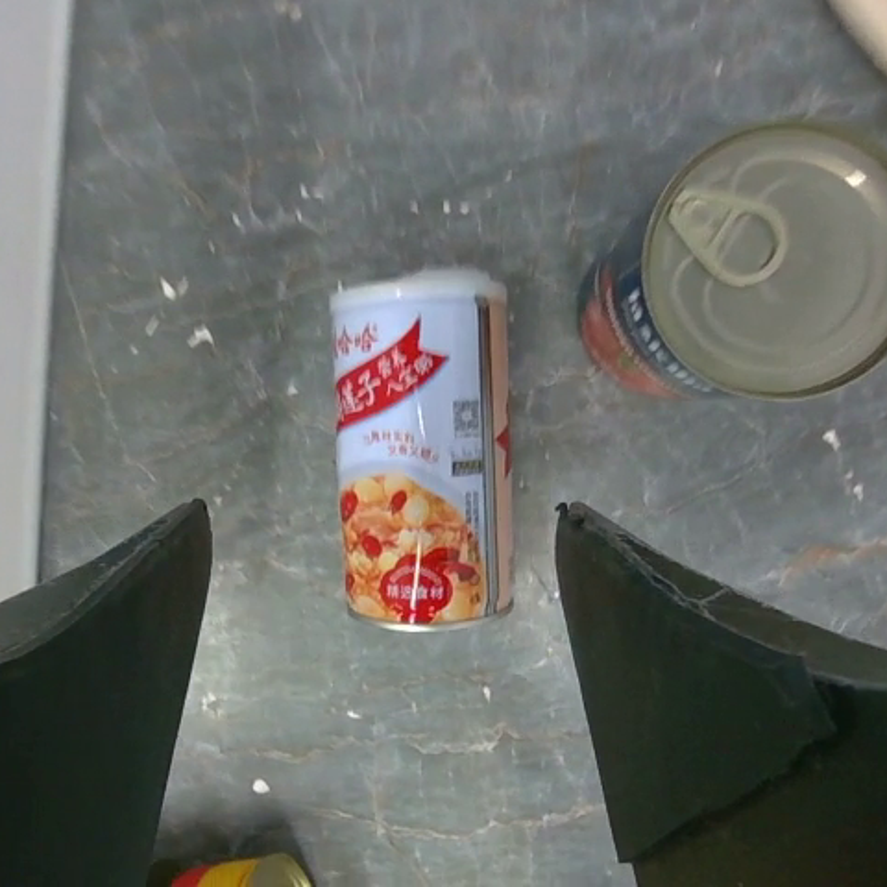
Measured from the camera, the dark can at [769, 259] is 7.6 inches away.
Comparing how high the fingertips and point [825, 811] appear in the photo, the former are higher.
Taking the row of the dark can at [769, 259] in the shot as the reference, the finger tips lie below it.
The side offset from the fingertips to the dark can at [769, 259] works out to 4.1 inches right.
